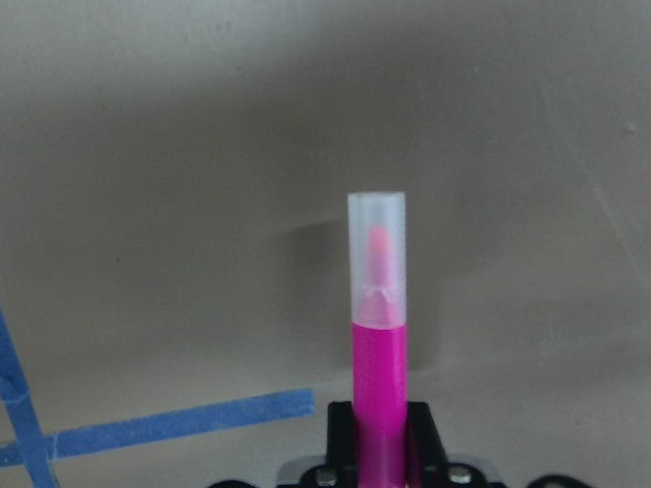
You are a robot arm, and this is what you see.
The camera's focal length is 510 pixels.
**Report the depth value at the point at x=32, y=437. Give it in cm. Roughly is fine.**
18

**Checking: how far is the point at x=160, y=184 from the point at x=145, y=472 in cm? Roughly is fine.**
10

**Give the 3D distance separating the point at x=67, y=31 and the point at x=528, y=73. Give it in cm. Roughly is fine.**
14

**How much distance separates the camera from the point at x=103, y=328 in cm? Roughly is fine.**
17

